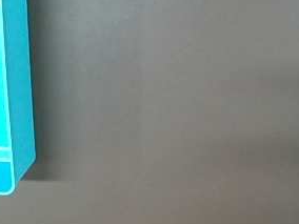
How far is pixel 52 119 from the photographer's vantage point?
60.5cm

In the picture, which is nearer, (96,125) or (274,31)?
(274,31)

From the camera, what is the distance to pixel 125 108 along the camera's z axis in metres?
0.592

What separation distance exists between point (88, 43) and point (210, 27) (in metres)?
0.170

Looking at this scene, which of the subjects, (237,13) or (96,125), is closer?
(237,13)

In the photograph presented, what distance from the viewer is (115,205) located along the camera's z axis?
62.0 centimetres

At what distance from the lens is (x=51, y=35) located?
1.910ft

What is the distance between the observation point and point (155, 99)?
1.920 ft

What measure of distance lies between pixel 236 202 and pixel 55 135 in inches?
11.32

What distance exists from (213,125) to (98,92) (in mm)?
171

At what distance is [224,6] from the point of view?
553 millimetres

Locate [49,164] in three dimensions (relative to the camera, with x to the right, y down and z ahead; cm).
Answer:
(-14.9, 7.9, 61.8)

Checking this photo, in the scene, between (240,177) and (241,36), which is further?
(240,177)

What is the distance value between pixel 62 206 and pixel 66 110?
15.0 cm

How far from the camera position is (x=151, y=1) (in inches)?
22.09

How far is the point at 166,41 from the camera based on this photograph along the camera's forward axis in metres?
0.569

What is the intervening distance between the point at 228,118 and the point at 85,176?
22.8 centimetres

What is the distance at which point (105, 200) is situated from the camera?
620mm

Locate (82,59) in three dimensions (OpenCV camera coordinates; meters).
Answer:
(-0.093, -0.073, 0.584)

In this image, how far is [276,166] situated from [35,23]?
39.9 centimetres

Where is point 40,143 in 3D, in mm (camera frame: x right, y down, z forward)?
(-161, 47, 613)
